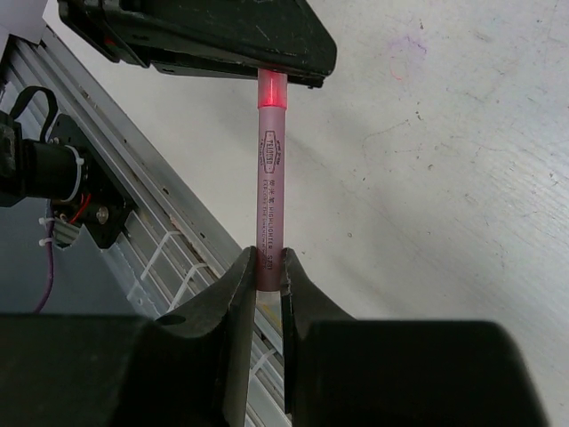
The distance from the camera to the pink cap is fourteen centimetres.
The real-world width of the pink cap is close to one centimetre.
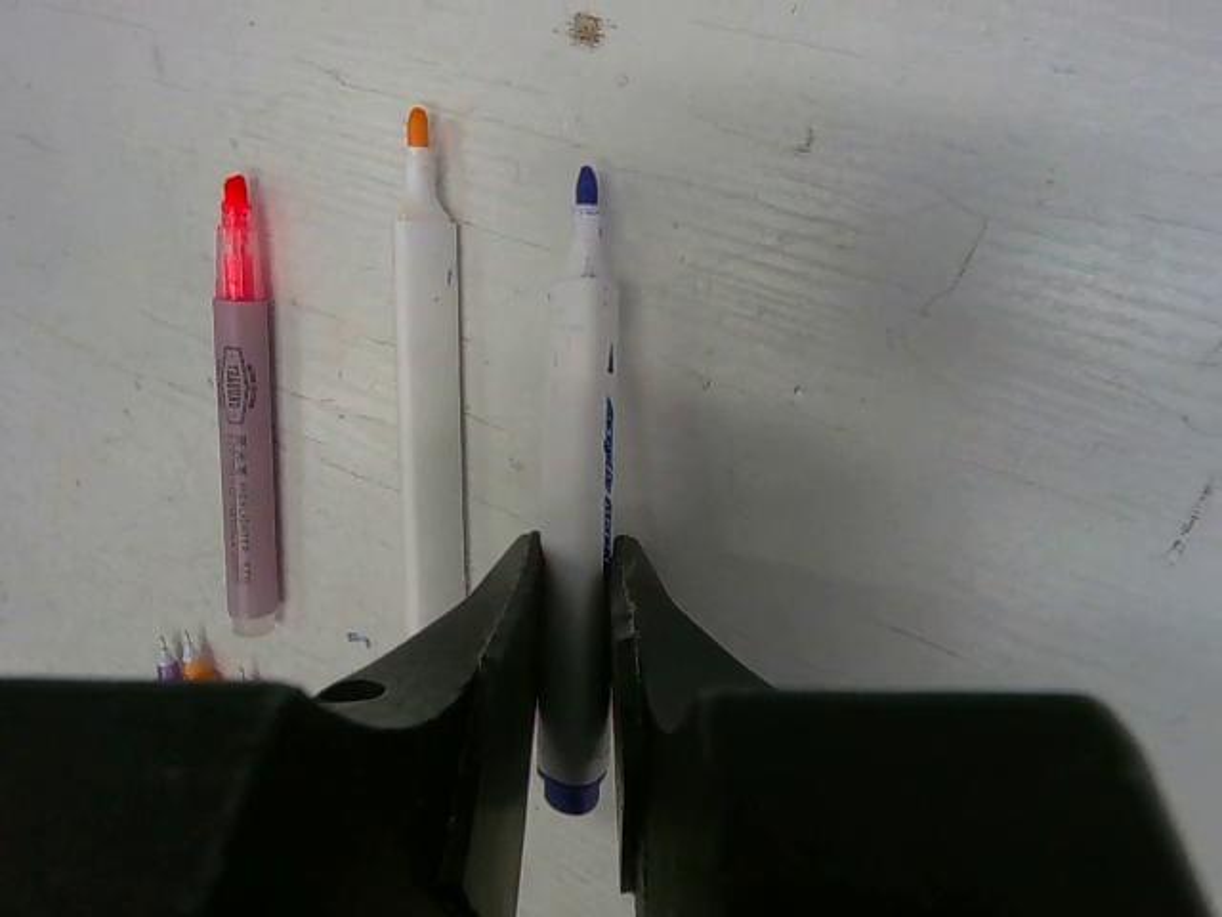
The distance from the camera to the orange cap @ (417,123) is fourteen centimetres.
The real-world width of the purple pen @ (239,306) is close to one centimetre.
